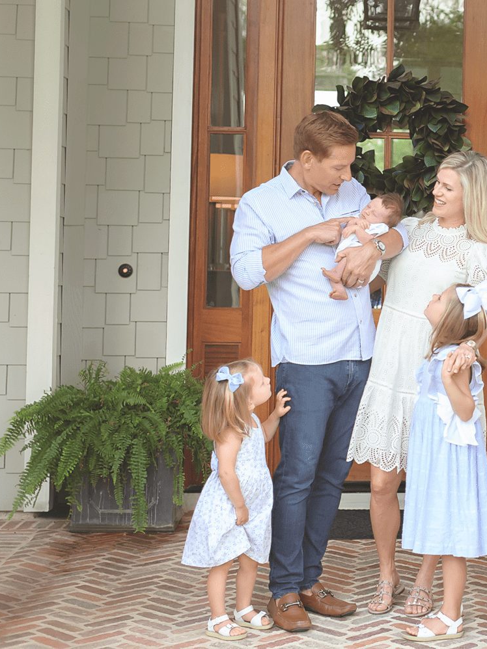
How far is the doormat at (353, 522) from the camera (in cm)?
457.0
